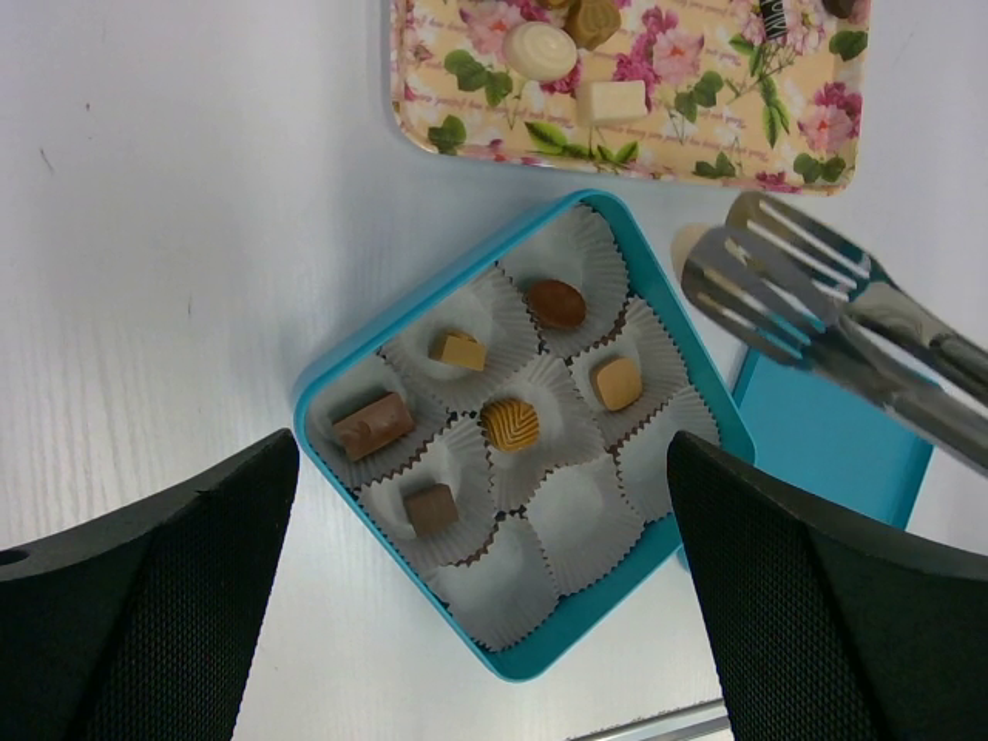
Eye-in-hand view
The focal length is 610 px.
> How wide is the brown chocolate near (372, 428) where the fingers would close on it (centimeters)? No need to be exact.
2 centimeters
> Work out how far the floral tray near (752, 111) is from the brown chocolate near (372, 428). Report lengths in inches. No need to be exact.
11 inches
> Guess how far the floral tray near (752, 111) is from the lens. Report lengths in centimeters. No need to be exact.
36 centimeters
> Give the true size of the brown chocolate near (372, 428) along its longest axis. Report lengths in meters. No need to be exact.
0.04 meters
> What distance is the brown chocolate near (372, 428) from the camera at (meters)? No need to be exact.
0.29 meters
